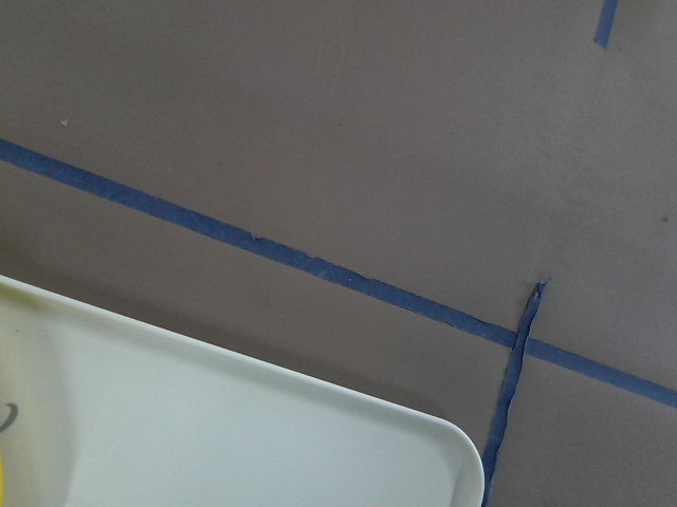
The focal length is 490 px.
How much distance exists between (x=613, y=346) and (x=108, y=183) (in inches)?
12.02

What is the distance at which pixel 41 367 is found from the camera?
232 mm

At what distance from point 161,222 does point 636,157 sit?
298mm

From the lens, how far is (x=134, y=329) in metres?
0.240

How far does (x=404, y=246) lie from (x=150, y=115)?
0.154 metres

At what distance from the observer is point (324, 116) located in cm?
27.8

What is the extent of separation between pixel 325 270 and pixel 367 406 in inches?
2.96

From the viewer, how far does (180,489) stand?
0.240 m

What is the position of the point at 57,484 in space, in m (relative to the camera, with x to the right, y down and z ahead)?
(-0.131, 0.107, 0.229)

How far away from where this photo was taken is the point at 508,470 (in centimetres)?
27.9

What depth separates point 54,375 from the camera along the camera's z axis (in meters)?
0.233

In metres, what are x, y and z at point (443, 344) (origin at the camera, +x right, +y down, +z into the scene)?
(0.059, 0.050, 0.279)

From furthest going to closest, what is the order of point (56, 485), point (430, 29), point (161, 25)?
point (430, 29), point (161, 25), point (56, 485)

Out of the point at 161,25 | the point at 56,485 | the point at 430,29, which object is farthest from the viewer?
the point at 430,29

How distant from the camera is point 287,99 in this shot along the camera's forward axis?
10.81 inches

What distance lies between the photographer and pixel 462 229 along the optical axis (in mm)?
289

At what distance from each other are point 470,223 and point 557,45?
0.136 meters

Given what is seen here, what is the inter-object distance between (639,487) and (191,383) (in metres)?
0.272

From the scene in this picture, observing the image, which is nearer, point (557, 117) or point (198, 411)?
point (198, 411)

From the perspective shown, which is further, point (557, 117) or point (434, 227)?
point (557, 117)

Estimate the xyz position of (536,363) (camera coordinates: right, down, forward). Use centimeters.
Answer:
(11.7, 6.4, 29.0)

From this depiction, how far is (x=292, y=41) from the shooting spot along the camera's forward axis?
279 millimetres

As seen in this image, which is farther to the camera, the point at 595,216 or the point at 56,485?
the point at 595,216
